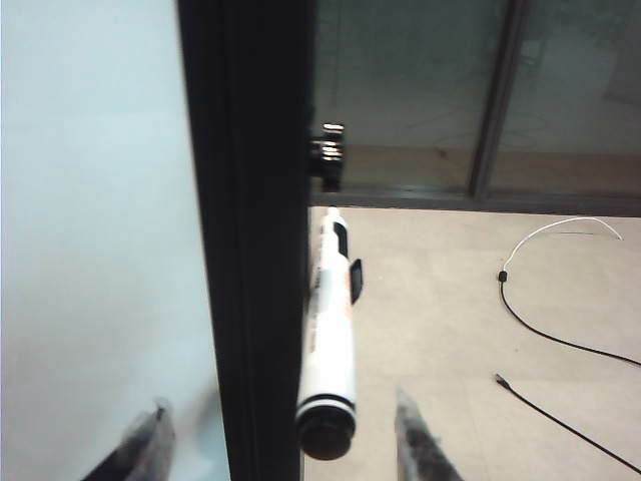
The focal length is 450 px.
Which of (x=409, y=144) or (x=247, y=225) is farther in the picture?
(x=409, y=144)

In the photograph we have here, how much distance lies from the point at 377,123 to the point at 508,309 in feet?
2.786

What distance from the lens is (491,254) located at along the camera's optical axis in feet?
5.632

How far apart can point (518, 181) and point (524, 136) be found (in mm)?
199

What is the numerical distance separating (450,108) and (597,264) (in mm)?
796

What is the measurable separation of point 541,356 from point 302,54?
136.5 cm

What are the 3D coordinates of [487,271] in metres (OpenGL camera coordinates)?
(0.572, -0.114, -1.621)

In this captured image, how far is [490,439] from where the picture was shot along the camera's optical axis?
104.8 centimetres

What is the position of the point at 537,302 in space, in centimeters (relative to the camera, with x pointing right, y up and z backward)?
(68.3, -20.4, -148.1)

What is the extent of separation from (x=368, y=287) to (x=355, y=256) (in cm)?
18.3

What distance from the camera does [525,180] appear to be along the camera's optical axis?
193.0 centimetres

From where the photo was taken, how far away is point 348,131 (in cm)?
181.3

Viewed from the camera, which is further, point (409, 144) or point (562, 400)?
point (409, 144)

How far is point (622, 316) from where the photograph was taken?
1442 millimetres

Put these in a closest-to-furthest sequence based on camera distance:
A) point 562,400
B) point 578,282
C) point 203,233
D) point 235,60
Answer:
1. point 235,60
2. point 203,233
3. point 562,400
4. point 578,282

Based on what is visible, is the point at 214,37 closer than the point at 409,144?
Yes

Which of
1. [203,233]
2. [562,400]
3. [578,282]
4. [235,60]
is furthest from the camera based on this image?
[578,282]

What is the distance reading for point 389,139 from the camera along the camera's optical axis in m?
1.834

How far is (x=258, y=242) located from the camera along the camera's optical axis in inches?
5.64

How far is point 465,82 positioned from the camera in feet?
5.620

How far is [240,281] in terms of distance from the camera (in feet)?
0.508

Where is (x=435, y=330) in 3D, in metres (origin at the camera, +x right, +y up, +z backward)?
(0.324, -0.271, -1.355)

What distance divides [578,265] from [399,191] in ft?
2.398
